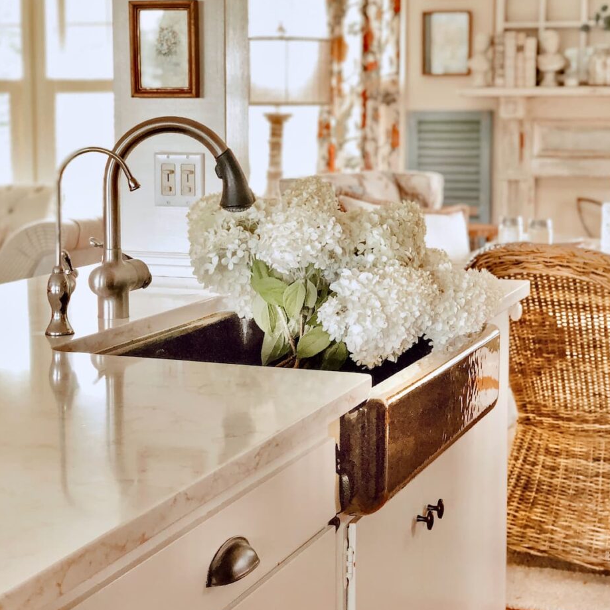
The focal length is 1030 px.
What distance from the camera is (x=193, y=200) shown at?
2.30m

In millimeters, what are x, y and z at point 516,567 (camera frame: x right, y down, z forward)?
(617, 766, 2998)

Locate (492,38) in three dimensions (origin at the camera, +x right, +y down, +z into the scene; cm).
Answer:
(128, -181, 705)

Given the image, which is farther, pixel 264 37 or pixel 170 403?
pixel 264 37

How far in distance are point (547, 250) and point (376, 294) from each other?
1.28 meters

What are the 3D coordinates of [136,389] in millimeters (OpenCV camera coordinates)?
(-205, 104, 1256)

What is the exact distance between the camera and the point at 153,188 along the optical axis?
2336 mm

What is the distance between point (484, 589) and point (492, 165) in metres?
5.53

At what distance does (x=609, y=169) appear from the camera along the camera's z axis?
6981mm

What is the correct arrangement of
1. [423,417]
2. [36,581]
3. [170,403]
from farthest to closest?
[423,417] → [170,403] → [36,581]

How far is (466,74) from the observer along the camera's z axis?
23.7 ft

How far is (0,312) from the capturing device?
1.82 meters

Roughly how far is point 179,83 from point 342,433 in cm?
126

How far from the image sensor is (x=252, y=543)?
1046mm

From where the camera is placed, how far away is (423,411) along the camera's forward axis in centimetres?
143

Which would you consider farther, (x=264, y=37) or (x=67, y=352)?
(x=264, y=37)

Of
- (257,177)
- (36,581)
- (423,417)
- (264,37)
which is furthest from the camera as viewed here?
(257,177)

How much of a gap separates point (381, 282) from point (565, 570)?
184 cm

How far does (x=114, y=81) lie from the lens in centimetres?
237

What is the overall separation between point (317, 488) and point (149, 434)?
0.23 meters

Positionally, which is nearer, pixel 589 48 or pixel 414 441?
pixel 414 441

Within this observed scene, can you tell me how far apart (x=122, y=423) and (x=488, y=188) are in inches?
252

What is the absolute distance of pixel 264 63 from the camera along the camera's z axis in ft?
17.9
